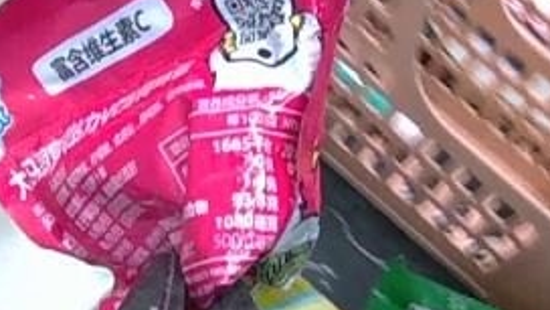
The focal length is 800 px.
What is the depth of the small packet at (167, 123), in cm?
14.5
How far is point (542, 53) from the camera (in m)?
0.409
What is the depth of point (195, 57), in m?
0.135
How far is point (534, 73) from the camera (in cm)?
43.7
